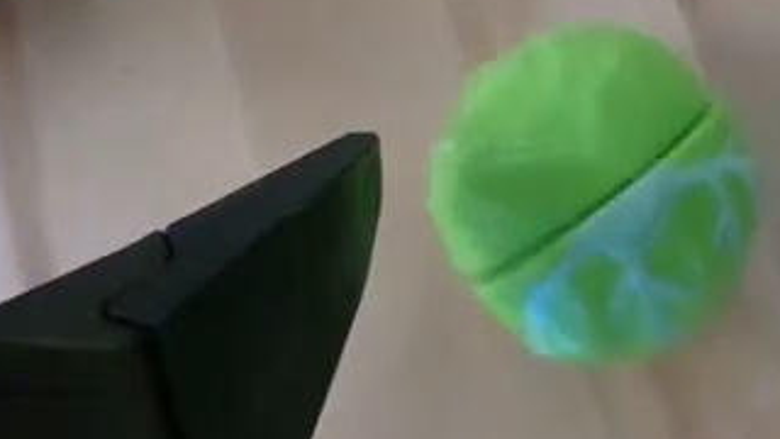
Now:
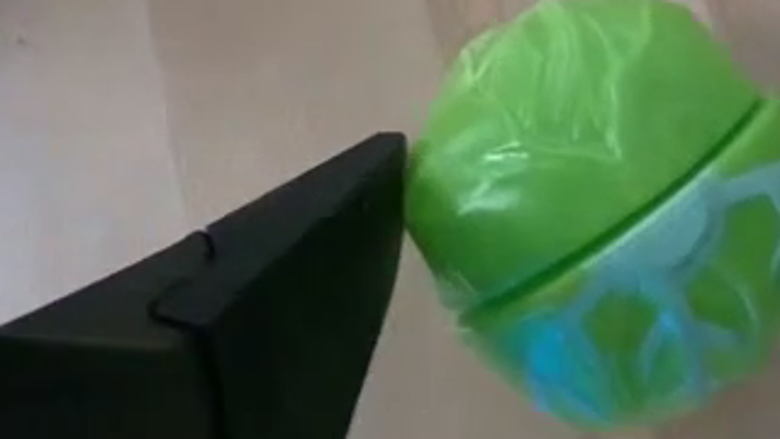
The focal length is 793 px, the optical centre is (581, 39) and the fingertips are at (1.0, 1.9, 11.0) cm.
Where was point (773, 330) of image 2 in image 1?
[718, 287]
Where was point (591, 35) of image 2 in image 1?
[572, 62]
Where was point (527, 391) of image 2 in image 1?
[530, 336]
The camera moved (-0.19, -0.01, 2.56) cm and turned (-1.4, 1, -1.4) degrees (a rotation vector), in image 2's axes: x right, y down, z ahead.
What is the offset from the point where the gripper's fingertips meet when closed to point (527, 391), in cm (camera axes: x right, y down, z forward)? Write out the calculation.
In image 1: (530, 336)
Lens distortion: small
Corrected for the turn = (530, 336) rotated by (1.4, -1, 1.4) degrees = (510, 313)
Shift in y = 313 - 391 = -78 px
Pixels from centre = 313 - 39 = 274 px
Depth = (focal length * move down - pixels from centre * move ahead) / shift = (793 * (-0.01) - 274 * 2.56) / (-78) = (-7.93 - 701.44) / (-78) = -709.37 / (-78) = 9.1 cm
Right of the camera = (x - centre x) * depth / focal length = (527 - 581) * 9.1 / 793 = -0.6 cm
Down from the camera = (y - centre y) * depth / focal length = (391 - 39) * 9.1 / 793 = 4.0 cm
Offset = (right, down, depth) - fingertips = (-0.6, 4.0, 9.1) - (1.0, 1.9, 11.0) = (-1.6, 2.1, -1.9) cm
Would closing now pinch that exact spot? maybe
